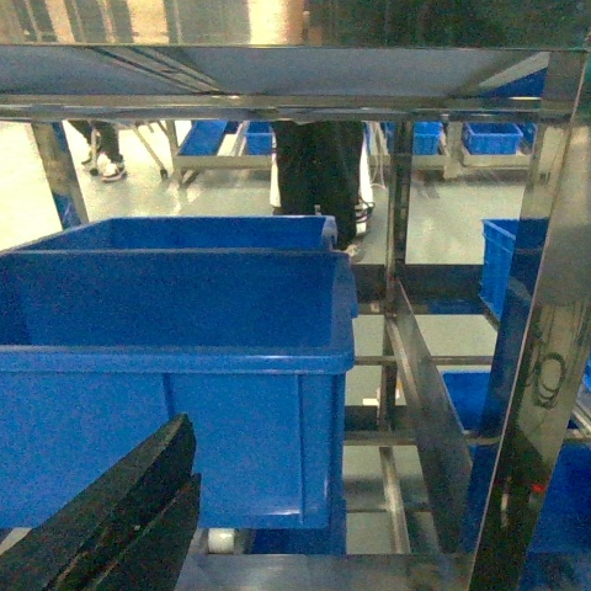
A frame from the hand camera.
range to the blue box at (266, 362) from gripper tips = 26.1 cm.
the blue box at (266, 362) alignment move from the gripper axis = Left 7.2 cm, down 14.1 cm.
